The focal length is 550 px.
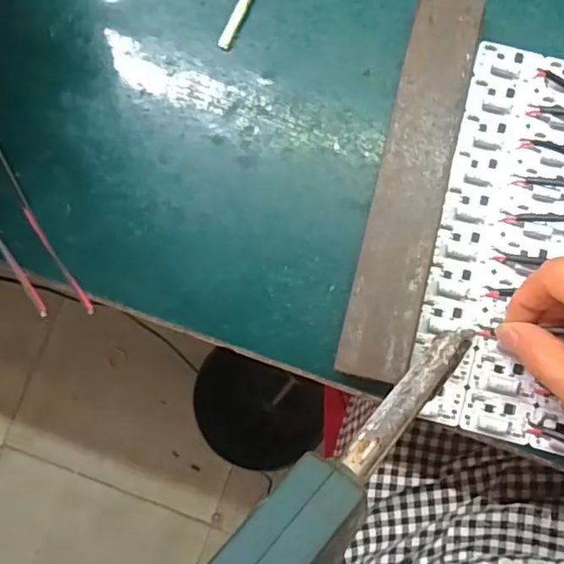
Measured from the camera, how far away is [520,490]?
1.125 feet

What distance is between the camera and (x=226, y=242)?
0.295 metres

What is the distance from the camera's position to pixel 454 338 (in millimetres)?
237

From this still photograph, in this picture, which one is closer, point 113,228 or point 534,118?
point 534,118

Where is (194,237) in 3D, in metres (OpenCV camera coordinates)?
(-0.044, -0.023, 0.299)

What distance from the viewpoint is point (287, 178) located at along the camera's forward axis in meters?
0.293

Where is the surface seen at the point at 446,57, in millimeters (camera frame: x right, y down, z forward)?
(83, -114, 267)

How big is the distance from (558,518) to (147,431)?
0.796 m

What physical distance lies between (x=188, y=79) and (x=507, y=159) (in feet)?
0.573

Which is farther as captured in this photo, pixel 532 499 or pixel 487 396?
pixel 532 499

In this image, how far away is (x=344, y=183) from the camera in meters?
0.286

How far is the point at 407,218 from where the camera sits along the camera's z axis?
10.31 inches

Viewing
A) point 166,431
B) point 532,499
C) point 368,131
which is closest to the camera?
point 368,131

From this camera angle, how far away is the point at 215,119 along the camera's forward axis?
0.303 m

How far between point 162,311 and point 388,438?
5.57 inches

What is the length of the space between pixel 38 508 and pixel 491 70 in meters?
1.063

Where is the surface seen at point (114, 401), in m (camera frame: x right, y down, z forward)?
(-0.279, 0.203, 1.017)

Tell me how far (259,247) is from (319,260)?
3.2cm

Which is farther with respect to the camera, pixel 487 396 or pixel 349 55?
pixel 349 55

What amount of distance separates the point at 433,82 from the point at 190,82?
0.130m

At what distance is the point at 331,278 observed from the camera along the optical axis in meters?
0.283

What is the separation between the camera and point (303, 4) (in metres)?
0.302

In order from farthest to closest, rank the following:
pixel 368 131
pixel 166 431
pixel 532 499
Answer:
pixel 166 431 > pixel 532 499 > pixel 368 131
